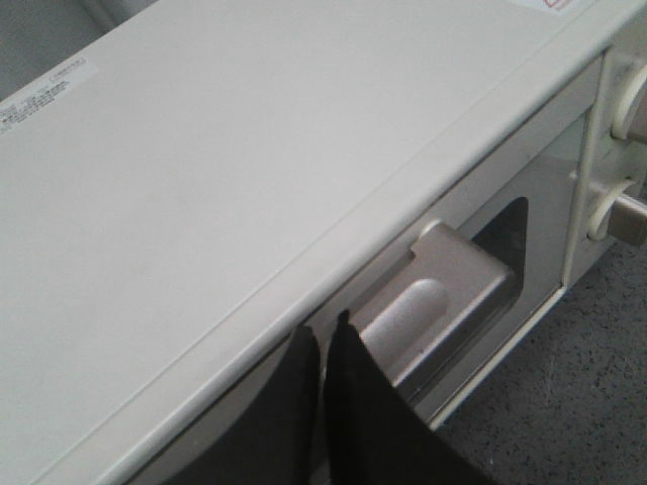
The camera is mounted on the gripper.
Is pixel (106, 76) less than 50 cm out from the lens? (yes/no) yes
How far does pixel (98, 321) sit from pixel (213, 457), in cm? 8.7 cm
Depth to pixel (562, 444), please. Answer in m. 0.267 m
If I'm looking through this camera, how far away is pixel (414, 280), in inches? 5.4 in
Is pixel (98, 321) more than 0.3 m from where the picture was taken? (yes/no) no
